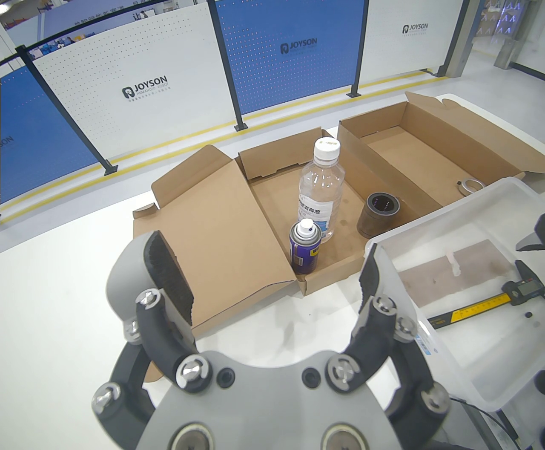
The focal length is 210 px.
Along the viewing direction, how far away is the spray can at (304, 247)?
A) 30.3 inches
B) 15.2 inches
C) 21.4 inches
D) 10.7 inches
D

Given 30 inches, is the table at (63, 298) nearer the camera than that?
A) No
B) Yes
B

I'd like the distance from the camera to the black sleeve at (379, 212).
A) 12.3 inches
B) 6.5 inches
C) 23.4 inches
A

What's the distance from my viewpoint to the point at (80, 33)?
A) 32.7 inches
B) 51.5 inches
B

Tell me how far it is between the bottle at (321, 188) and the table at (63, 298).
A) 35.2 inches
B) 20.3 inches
B

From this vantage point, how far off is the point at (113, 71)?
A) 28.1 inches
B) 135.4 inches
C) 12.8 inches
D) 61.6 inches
D

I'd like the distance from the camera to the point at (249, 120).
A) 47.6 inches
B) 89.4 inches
B

